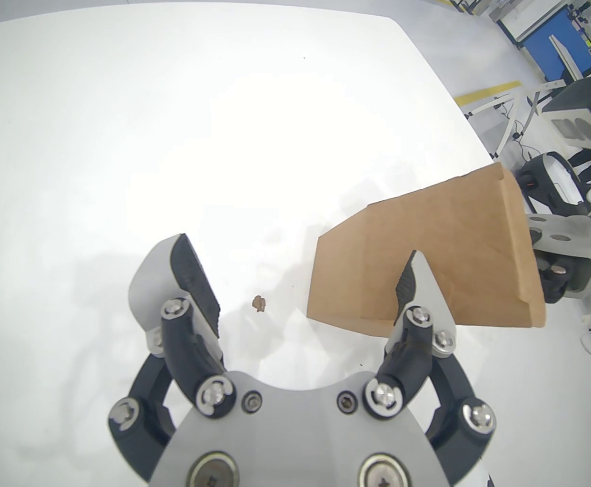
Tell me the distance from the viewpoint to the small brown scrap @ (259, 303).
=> 19.4 cm
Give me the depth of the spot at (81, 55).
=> 18.2 cm
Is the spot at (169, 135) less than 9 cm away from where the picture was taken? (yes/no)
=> no
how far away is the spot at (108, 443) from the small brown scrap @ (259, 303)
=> 12.9 cm
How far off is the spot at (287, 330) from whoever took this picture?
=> 19.7 cm
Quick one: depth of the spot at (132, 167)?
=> 18.0 cm
